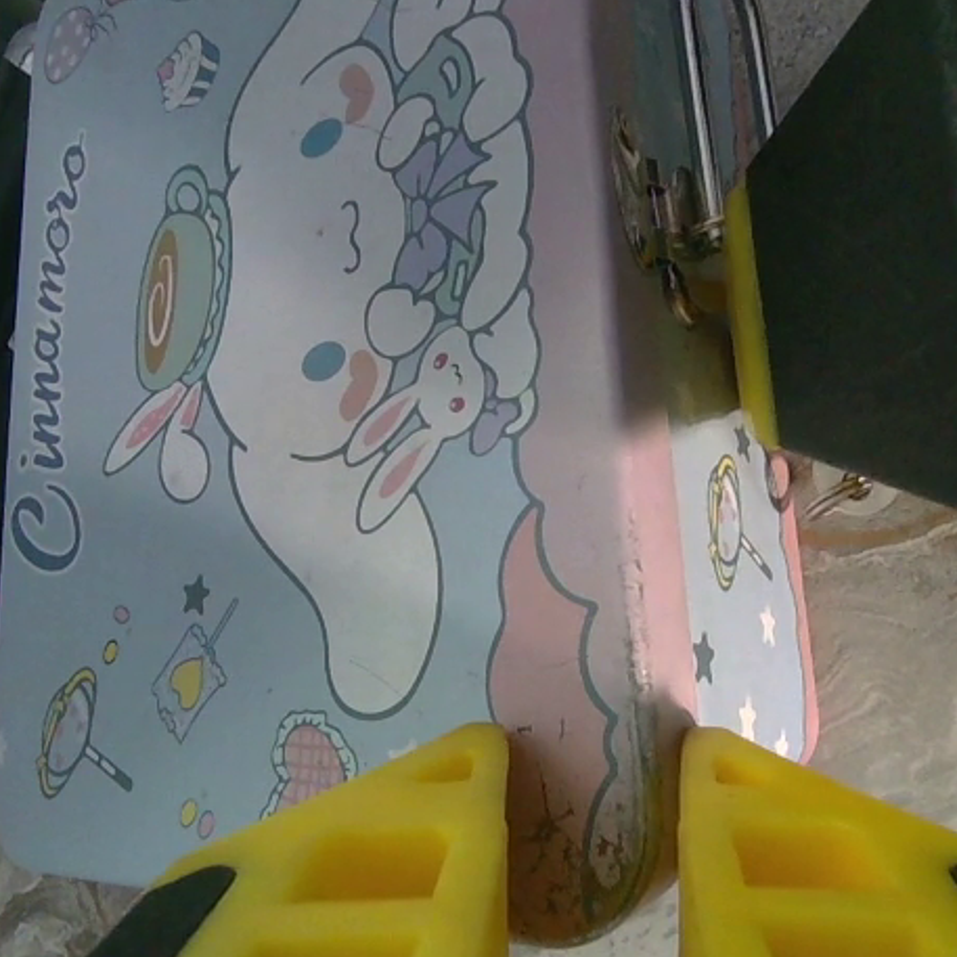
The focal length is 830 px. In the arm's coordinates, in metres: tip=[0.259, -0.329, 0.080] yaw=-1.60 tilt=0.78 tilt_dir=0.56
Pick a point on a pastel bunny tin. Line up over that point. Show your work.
Pastel bunny tin: pixel (384, 468)
Spot straight below the gripper: (589, 783)
Gap right in the image ≈ -0.028 m
Gap up in the image ≈ 0.038 m
Image right, in the arm's axes = (cos(yaw), sin(yaw)) = (cos(-1.60), sin(-1.60)) = (-0.029, -1.000)
Image up, in the arm's axes = (-sin(yaw), cos(yaw)) = (1.000, -0.029)
Move = gap right × image right + gap up × image up = -0.028 × (-0.029, -1.000) + 0.038 × (1.000, -0.029) = (0.039, 0.027) m
Target = tip + move = (0.259, -0.329) + (0.039, 0.027) = (0.298, -0.302) m
Length of the move = √(0.039² + 0.027²) = 0.047 m
Lined up to begin with (within 0.02 m)? 0.047 ≥ 0.02, so no
